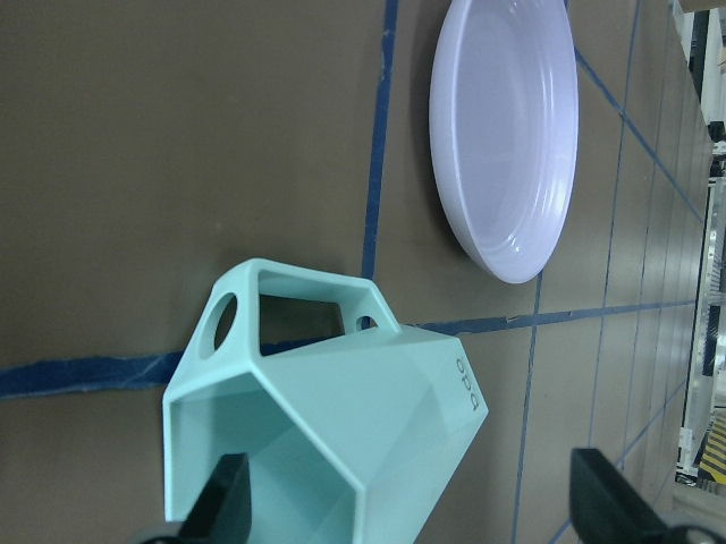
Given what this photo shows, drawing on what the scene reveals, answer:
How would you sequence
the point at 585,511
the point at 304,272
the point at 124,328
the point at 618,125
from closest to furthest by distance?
the point at 585,511 → the point at 124,328 → the point at 304,272 → the point at 618,125

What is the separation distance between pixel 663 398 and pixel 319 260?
123.7 centimetres

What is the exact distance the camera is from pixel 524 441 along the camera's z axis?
454 millimetres

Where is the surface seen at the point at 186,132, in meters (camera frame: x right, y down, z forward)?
(-0.057, -0.045, 0.168)

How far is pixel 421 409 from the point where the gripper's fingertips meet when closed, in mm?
19

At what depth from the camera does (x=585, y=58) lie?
0.503m

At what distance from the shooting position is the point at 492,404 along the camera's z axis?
0.388m

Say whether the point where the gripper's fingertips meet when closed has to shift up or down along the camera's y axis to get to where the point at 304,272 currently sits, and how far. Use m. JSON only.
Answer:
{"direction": "up", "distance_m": 0.058}

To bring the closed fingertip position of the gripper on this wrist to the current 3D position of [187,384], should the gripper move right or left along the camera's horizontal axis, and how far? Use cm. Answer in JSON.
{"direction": "left", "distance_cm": 6.7}

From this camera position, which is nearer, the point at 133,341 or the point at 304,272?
the point at 133,341

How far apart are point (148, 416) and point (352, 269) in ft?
0.358

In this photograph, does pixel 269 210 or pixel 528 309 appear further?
pixel 528 309

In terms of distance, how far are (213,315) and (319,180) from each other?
75mm

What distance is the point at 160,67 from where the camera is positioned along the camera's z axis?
15.9 cm

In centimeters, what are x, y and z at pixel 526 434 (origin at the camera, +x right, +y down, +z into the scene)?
(13.9, 13.9, 45.5)

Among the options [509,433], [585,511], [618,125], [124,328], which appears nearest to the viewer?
[585,511]

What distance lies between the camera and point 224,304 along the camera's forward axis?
176 millimetres

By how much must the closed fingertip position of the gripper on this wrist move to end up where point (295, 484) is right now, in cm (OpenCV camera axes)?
(-4.1, 2.8, 5.2)

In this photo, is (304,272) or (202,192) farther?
(304,272)

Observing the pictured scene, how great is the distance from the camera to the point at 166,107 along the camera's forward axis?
0.530 feet

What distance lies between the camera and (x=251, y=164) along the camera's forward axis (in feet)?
0.622

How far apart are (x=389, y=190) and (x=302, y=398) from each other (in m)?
0.143

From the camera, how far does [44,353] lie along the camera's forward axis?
13.9cm

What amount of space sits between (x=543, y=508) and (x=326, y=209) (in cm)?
43.4

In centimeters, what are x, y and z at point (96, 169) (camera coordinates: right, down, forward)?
(-7.5, -2.9, 14.6)

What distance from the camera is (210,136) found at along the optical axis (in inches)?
6.89

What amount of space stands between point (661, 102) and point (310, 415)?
36.41 inches
